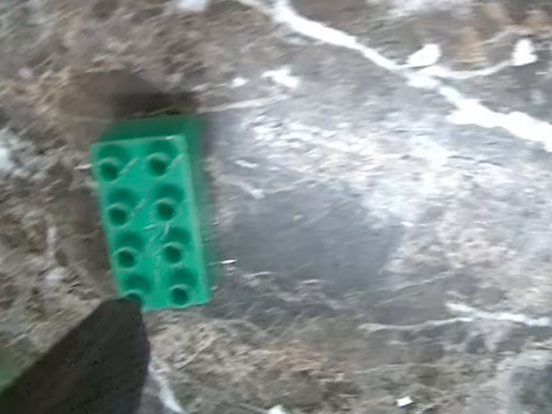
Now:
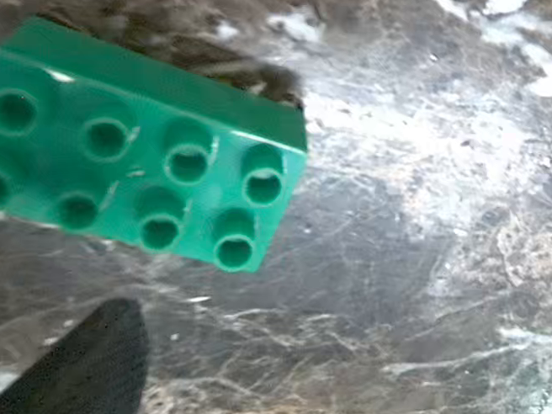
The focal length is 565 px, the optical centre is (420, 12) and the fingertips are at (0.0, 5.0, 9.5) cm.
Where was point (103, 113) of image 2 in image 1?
[157, 151]
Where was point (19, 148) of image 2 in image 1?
[111, 190]
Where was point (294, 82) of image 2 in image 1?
[282, 114]
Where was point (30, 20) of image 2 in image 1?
[127, 79]
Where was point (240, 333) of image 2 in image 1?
[256, 289]
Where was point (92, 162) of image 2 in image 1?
[150, 181]
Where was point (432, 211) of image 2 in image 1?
[384, 207]
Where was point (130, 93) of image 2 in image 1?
[175, 136]
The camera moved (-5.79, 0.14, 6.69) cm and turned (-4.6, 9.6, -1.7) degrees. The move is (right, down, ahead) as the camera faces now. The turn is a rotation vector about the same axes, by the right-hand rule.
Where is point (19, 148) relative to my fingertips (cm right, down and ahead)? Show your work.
In image 1: (111, 190)
Lens distortion: small, but non-square pixels can throw off triangulation
Depth ≈ 10.8 cm
Right of the camera ≈ -7.7 cm
Down from the camera ≈ 2.4 cm
From the fingertips = (right, down, depth) − fingertips = (-7.7, 2.4, 10.8) − (0.0, 5.0, 9.5) = (-7.7, -2.6, 1.3) cm
Between the fingers? no
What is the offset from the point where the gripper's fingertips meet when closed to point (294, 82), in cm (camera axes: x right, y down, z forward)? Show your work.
In image 1: (282, 114)
Lens distortion: small
Corrected for the turn = (282, 114) rotated by (4.6, -9.6, 1.7) degrees = (176, 66)
Shift in x = 176 − 294 = -118 px
Pixels from centre = 176 − 420 = -244 px
Depth = (focal length × move right − pixels from centre × move ahead) ÷ shift = (565 × (-5.79) − (-244) × 6.69) ÷ (-118) = (-3271.35 − (-1632.36)) ÷ (-118) = -1638.99 ÷ (-118) = 13.9 cm
Right of the camera = (x − centre x) × depth ÷ focal length = (294 − 420) × 13.9 ÷ 565 = -3.1 cm
Down from the camera = (y − centre y) × depth ÷ focal length = (82 − 12) × 13.9 ÷ 565 = 1.7 cm
From the fingertips = (right, down, depth) − fingertips = (-3.1, 1.7, 13.9) − (0.0, 5.0, 9.5) = (-3.1, -3.3, 4.4) cm
Between the fingers? no
